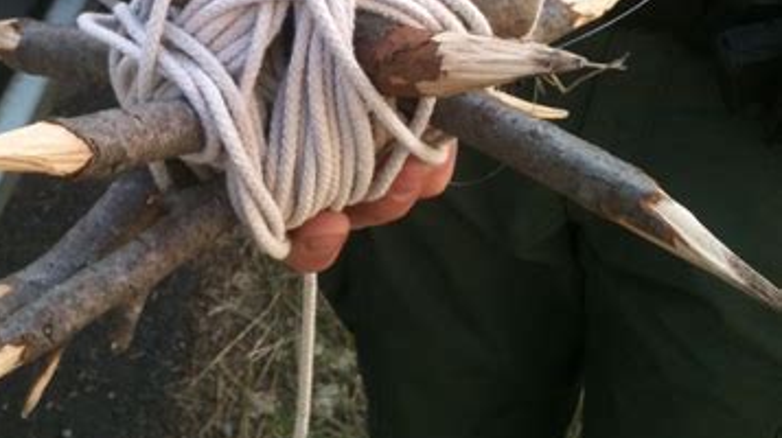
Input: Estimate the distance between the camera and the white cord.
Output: 0.925 m
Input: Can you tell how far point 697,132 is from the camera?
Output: 1.276 m
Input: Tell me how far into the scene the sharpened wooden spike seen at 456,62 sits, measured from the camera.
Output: 0.881 m
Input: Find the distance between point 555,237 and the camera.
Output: 1.340 m
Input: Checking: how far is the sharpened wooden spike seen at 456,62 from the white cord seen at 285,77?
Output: 0.080 m
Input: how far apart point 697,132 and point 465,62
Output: 0.433 m
